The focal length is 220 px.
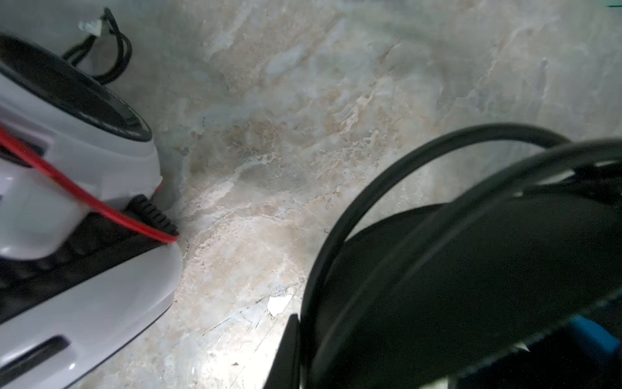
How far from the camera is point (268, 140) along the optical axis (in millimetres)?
172

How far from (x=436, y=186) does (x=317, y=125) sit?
0.396ft

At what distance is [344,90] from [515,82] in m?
0.174

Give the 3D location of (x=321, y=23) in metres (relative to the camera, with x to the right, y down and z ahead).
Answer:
(0.012, -0.134, 0.177)

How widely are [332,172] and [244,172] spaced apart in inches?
2.79

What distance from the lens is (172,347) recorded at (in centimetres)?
16.4

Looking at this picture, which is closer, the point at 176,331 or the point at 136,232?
the point at 136,232

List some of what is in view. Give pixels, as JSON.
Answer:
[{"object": "red cable", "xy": [85, 198]}]

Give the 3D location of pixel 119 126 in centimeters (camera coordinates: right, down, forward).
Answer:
(-9.0, -3.3, 10.5)

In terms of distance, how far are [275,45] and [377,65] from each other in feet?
0.284

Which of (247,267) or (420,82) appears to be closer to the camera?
(247,267)

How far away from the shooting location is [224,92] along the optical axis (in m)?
0.165

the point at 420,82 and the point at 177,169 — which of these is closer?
the point at 177,169

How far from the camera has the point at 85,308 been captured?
79 millimetres

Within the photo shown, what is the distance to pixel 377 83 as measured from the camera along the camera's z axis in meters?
0.187

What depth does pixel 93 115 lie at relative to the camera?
94 millimetres

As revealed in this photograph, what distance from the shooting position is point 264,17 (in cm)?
16.9

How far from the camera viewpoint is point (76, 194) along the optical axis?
0.078m
